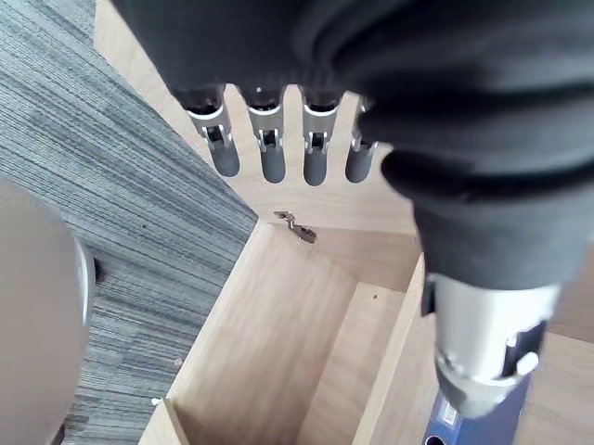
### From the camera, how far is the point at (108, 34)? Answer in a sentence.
The distance between the lens and the point at (108, 34) is 38.0 cm.

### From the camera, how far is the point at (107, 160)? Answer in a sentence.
The distance between the lens and the point at (107, 160) is 50.0 cm.

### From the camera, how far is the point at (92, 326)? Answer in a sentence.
The distance between the lens and the point at (92, 326) is 50.5 cm.

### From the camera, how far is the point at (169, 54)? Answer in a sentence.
The distance between the lens and the point at (169, 54) is 6.1 cm.

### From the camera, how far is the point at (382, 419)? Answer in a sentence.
The distance between the lens and the point at (382, 419) is 28.8 cm.

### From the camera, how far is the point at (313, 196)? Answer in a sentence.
The distance between the lens and the point at (313, 196) is 42.1 cm.

